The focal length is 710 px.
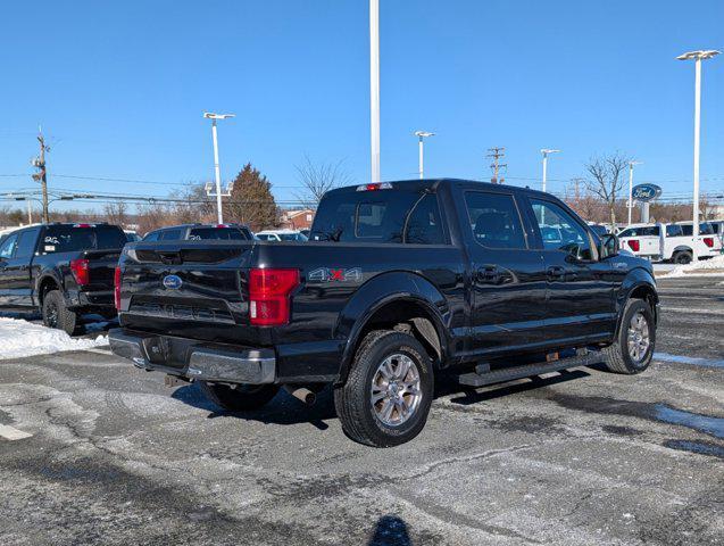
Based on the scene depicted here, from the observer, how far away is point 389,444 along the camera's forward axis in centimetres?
506

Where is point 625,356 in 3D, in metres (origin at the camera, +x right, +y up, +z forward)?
(2.74, -0.87, 7.36)

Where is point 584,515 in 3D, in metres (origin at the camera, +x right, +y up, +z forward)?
(1.19, -1.30, 3.80)

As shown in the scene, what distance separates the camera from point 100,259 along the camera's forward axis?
10.9 meters

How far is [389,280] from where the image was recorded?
504 cm

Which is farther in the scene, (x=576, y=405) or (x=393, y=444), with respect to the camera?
(x=576, y=405)

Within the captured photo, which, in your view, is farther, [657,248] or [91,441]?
[657,248]

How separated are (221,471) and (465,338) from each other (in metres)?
2.13

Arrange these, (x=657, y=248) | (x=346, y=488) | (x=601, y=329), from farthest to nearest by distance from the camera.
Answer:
(x=657, y=248) → (x=601, y=329) → (x=346, y=488)

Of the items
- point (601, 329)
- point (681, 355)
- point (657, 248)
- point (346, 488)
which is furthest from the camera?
point (657, 248)

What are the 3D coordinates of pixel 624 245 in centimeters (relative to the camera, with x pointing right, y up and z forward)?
(1092, 116, 2948)

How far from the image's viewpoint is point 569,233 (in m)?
6.86

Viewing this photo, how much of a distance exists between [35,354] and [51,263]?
220 cm

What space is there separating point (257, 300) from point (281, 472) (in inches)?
44.8

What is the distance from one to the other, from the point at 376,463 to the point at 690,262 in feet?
97.6

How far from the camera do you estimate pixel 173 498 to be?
4164mm

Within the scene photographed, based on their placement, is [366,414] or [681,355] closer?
[366,414]

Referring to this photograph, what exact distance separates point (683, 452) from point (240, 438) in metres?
3.19

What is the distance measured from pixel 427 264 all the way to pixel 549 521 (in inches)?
85.7

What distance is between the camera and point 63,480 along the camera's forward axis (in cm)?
454

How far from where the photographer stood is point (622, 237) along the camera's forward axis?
104 feet

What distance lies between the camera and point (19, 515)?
397 centimetres

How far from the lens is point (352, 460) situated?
4.84m
